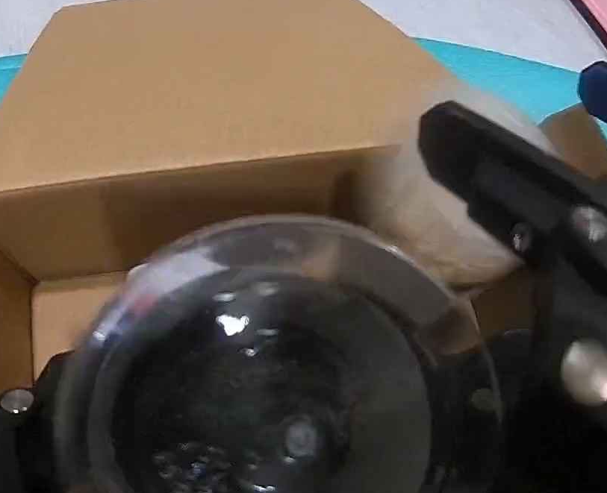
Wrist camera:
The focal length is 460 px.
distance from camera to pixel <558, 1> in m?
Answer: about 0.435 metres
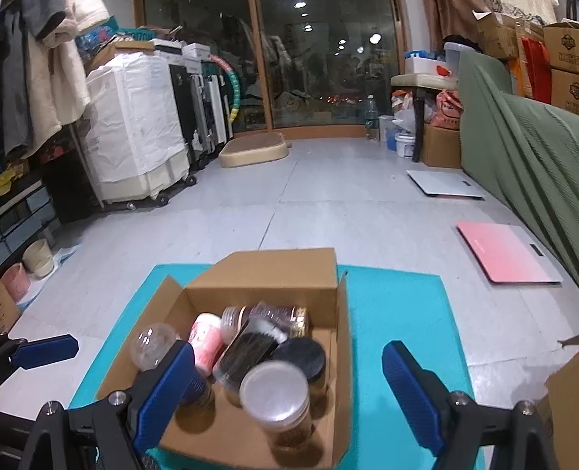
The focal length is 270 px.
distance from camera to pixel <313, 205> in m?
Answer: about 0.808 metres
